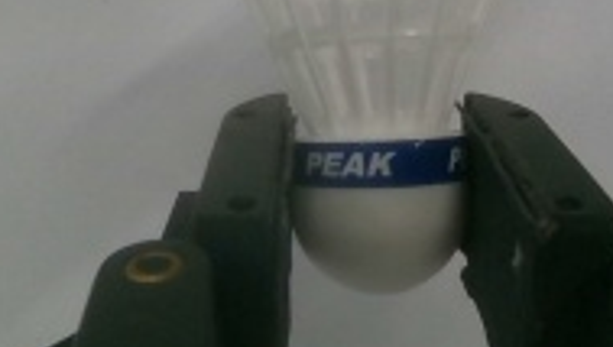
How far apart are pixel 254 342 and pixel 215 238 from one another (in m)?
0.012

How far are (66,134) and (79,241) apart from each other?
0.024m

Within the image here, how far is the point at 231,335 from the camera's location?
7.8 cm

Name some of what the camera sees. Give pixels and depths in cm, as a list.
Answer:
- white feathered shuttlecock (374, 14): 8.0 cm

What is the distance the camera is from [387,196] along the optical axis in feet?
0.294

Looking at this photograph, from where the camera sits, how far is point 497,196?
8.4 cm

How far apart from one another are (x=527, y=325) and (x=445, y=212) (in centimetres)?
1.9

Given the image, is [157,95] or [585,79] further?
[585,79]

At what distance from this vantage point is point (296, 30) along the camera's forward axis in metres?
0.082

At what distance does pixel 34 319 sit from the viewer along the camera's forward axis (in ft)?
0.480

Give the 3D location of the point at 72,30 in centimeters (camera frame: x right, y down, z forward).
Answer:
(-5.5, -3.4, 16.4)

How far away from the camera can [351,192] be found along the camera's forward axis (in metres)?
0.090

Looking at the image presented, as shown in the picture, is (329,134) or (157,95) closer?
(329,134)

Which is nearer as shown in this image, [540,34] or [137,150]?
[137,150]

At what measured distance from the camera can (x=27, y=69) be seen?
0.159 metres

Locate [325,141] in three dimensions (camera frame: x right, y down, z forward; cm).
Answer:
(0.2, -0.4, 9.0)

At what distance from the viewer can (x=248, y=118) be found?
98mm

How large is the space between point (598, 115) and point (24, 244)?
0.503 ft
